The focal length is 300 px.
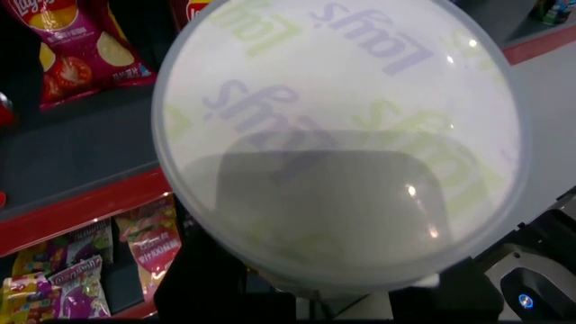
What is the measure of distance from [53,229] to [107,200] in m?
0.066

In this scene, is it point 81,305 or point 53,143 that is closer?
point 53,143

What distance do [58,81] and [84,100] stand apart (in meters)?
0.042

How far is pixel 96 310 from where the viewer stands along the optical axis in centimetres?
61.9

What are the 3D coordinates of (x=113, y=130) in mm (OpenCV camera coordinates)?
(-243, -49, 412)

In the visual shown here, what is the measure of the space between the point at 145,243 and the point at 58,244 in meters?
0.215

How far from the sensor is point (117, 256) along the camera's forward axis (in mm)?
699

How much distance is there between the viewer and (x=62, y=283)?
638 mm

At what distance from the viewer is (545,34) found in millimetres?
603

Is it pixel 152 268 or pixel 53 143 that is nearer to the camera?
pixel 53 143

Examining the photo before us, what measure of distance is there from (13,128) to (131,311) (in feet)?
1.420

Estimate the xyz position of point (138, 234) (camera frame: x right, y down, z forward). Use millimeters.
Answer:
(-354, 163, 697)

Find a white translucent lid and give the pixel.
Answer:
[337,143]

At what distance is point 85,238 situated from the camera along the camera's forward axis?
2.344 feet

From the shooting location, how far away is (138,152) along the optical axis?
0.384 metres

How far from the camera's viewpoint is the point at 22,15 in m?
0.378

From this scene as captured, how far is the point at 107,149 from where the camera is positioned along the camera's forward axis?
387 mm

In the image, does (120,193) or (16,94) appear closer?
(120,193)
